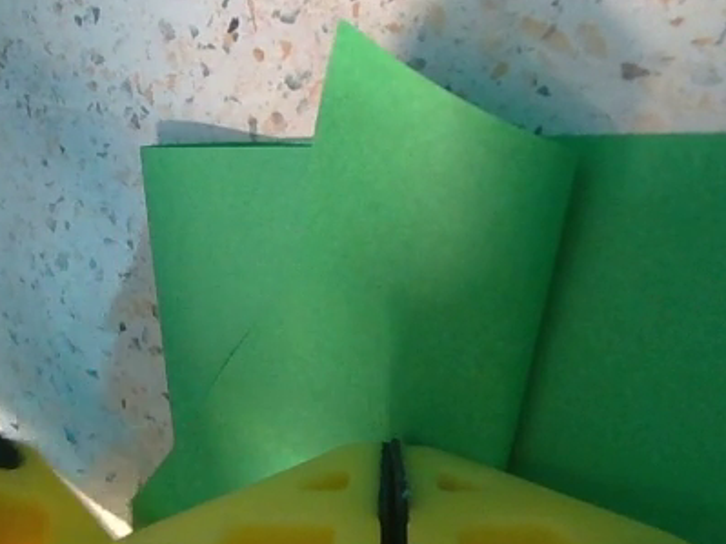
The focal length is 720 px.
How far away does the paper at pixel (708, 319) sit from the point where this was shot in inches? 2.7
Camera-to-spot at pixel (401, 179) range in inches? 3.3
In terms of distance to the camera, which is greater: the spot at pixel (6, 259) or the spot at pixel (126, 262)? spot at pixel (6, 259)
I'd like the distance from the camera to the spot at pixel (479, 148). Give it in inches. 3.0
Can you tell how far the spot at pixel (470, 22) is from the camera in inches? 3.0
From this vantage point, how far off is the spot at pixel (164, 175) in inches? 4.3
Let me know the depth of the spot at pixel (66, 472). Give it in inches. 5.7
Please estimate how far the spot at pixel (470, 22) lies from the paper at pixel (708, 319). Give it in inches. 1.6
